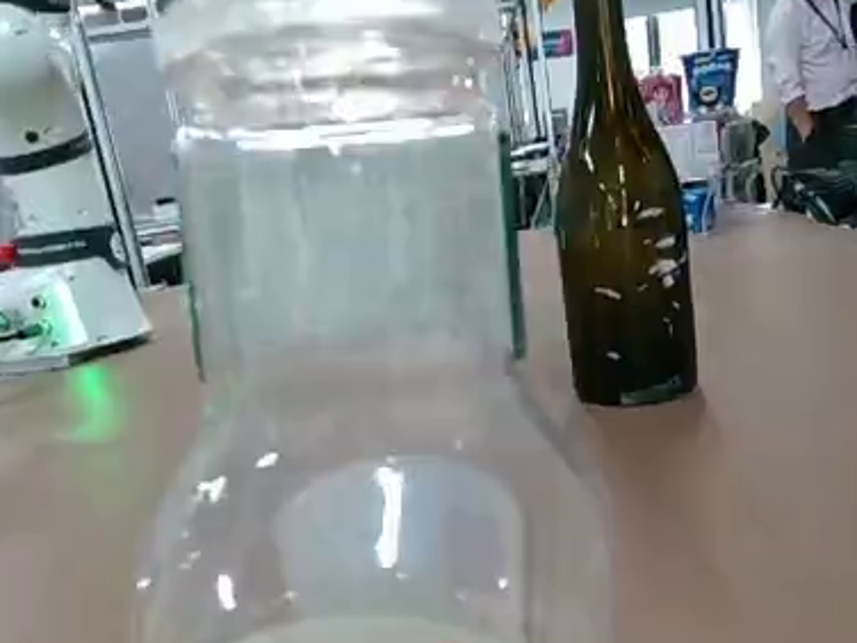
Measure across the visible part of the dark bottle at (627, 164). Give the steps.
Actual span ~ 6.6 cm
Edges: (563, 171), (668, 160)
Span in pixels = sqrt((668 - 563)**2 + (171 - 160)**2) = 106 px
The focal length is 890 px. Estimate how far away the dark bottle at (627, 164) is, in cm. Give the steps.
Depth = focal length * actual span / span in pixels = 890 * 6.6 / 106 = 55.4 cm
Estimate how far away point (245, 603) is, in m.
0.092
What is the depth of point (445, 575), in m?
0.093
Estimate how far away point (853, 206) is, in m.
1.302
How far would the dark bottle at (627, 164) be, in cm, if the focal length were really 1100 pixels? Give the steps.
Depth = focal length * actual span / span in pixels = 1100 * 6.6 / 106 = 68.5 cm
